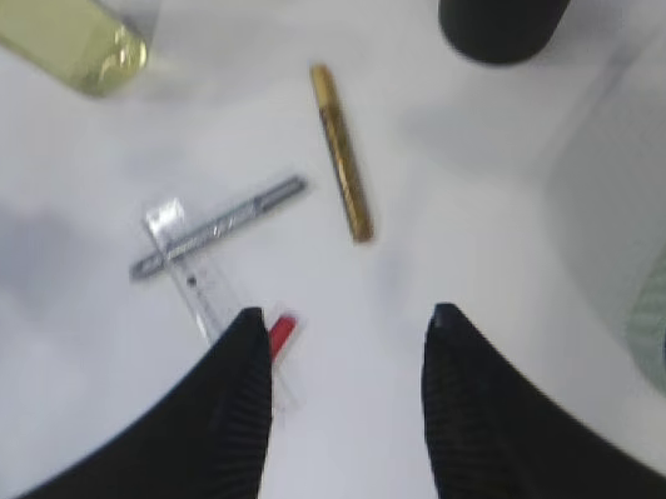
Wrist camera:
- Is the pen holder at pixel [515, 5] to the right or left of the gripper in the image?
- Right
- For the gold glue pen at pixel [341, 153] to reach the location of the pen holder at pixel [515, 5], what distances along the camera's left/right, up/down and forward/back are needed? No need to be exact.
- 4 in to the right; 3 in up; 3 in back
